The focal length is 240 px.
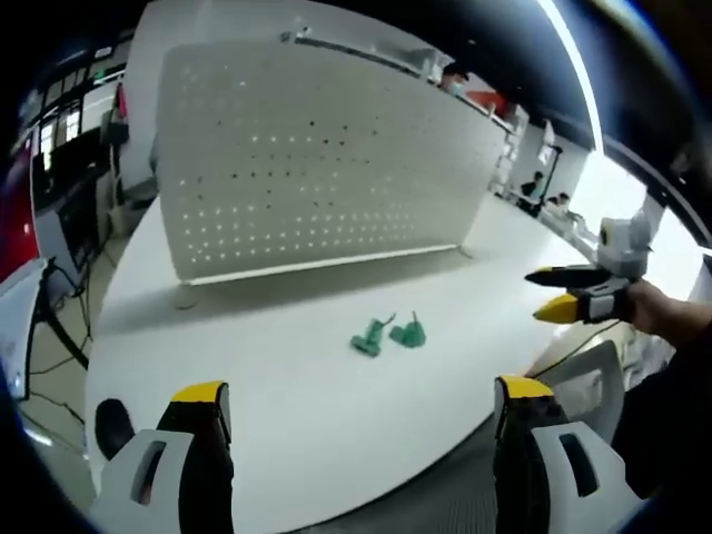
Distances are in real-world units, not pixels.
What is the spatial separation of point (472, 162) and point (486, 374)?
451 mm

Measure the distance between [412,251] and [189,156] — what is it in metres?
0.497

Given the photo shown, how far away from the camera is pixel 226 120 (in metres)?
0.215

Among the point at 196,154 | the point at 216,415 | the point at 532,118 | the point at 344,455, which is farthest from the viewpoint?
the point at 532,118

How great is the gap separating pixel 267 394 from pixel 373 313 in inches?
8.21

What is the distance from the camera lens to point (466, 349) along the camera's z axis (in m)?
0.350

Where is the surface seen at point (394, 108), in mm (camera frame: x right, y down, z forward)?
(55, -260, 308)

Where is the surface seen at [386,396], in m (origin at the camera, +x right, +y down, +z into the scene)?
(0.033, 0.156, 0.266)

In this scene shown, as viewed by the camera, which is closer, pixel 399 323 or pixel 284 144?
pixel 284 144

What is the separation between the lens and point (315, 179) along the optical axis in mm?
334

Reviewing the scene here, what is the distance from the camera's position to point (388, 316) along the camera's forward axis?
0.381 m

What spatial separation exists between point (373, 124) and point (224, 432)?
1.281 feet

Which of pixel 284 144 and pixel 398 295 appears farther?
pixel 398 295

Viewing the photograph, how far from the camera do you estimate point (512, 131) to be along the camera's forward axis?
3.263 m

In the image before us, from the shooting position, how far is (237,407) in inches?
8.27

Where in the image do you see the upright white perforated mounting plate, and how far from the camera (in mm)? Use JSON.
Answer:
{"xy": [312, 157], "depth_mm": 309}

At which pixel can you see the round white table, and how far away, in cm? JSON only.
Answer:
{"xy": [278, 411], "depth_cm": 22.3}

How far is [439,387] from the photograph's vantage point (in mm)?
286

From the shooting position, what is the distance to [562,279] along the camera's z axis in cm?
23.3
